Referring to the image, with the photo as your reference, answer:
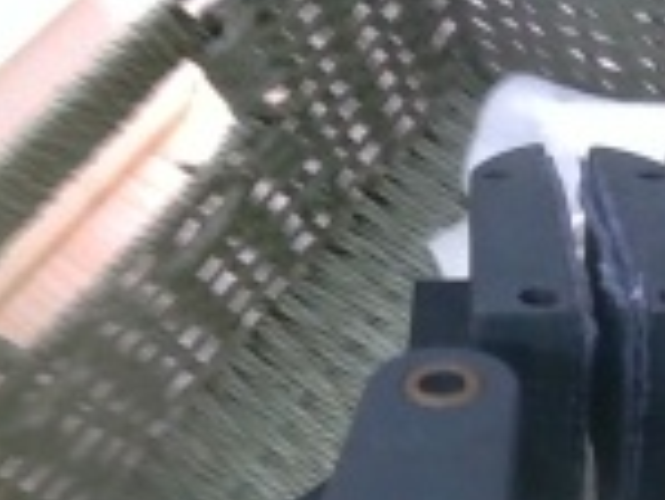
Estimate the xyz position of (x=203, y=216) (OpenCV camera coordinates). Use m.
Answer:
(-0.034, -0.010, 0.274)

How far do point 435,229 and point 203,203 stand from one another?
7.7 centimetres

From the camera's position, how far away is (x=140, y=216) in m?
0.370

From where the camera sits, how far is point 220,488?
288 mm

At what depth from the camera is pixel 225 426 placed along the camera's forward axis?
0.981 ft

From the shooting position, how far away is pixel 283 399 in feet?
0.973

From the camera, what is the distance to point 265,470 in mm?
287

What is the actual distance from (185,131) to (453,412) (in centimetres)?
32.7

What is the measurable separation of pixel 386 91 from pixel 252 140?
5.6cm

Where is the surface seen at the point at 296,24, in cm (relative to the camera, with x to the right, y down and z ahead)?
(-0.9, -6.2, 26.7)

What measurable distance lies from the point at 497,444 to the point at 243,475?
23.3cm

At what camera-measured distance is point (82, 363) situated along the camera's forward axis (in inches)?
10.48

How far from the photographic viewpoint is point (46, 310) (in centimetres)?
36.2

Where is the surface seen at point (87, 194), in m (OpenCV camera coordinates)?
(-0.088, -0.021, 0.374)

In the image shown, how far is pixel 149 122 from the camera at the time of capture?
0.379 m

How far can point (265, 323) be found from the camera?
31.3cm
